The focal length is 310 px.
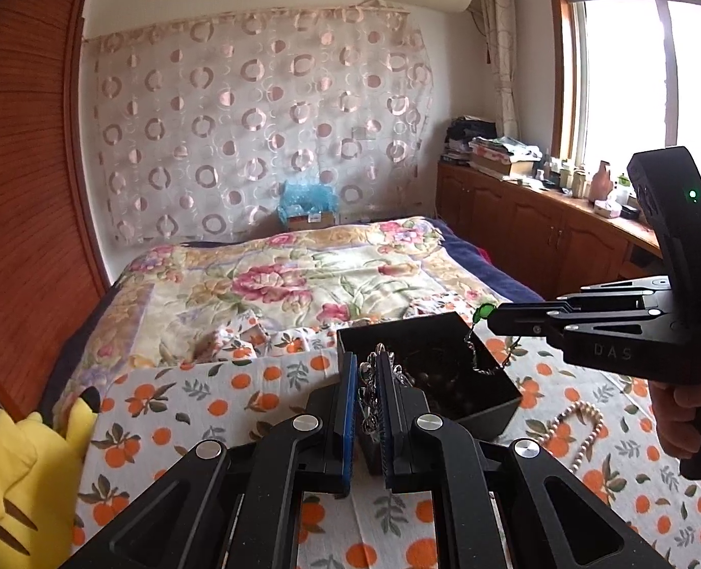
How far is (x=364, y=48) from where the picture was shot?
1608mm

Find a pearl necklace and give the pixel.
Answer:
[579,426]

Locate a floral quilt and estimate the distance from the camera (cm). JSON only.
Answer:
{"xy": [286, 283], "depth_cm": 105.4}

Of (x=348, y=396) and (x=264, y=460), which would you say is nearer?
(x=264, y=460)

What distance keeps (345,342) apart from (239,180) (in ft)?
6.018

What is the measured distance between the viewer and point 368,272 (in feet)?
3.667

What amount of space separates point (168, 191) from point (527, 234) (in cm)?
215.1

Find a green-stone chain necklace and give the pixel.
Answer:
(486, 311)

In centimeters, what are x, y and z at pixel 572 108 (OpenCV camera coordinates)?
(138.3, -111.7, 137.1)

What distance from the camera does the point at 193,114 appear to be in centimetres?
153.0

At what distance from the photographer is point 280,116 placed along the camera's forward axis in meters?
1.723

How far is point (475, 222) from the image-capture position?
1.898 m

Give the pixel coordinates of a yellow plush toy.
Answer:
(21, 467)

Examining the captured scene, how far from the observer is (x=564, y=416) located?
0.797 feet

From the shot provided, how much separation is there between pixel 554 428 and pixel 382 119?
6.756ft

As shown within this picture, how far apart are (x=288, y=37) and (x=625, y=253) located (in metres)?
2.138

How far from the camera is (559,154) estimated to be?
1.515m

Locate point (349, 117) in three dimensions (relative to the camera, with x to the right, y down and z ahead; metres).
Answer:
(-0.014, -1.082, 1.838)

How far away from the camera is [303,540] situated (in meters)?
0.168

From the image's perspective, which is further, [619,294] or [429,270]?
[429,270]

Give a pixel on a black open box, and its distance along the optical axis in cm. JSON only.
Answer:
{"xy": [490, 398], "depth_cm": 25.1}
